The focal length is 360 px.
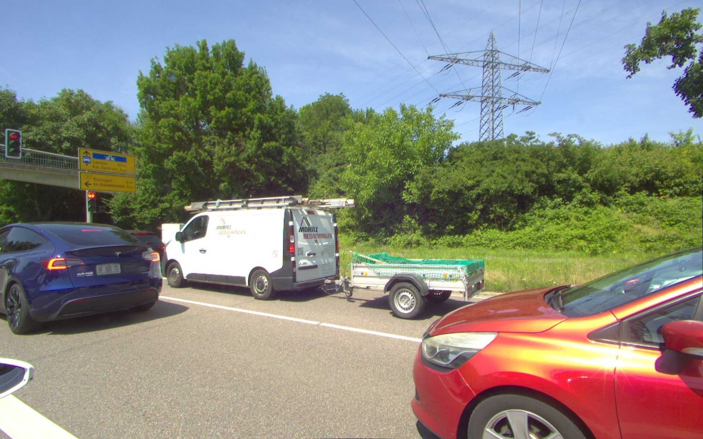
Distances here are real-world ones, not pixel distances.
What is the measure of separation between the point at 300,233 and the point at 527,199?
50.2 feet

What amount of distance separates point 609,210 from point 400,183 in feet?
32.5

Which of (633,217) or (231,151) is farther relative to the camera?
(231,151)

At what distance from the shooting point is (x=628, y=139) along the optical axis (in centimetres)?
2016

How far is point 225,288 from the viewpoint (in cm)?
921

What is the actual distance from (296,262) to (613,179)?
56.0ft

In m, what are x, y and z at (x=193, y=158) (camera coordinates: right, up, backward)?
(-10.47, 4.34, -23.83)

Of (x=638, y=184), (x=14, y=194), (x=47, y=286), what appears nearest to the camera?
(x=47, y=286)

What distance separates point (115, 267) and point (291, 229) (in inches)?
120

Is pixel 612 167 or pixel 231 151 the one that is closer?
pixel 612 167

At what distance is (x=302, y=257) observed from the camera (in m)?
7.56

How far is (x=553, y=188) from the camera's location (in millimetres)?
18729

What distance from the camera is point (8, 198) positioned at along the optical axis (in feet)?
118

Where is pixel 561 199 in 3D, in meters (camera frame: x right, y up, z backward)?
(10.05, 1.22, -17.22)

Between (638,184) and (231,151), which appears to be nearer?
(638,184)

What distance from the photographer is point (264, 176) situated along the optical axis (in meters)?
23.6

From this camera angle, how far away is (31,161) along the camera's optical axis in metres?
30.9

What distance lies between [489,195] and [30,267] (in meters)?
16.8

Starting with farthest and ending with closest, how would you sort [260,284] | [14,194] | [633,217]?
[14,194] → [633,217] → [260,284]

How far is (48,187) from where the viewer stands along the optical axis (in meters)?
33.7

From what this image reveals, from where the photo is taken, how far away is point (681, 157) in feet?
62.0

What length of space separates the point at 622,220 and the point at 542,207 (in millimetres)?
3820

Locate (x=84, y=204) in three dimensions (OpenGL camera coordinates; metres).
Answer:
(-32.39, 2.55, -43.47)
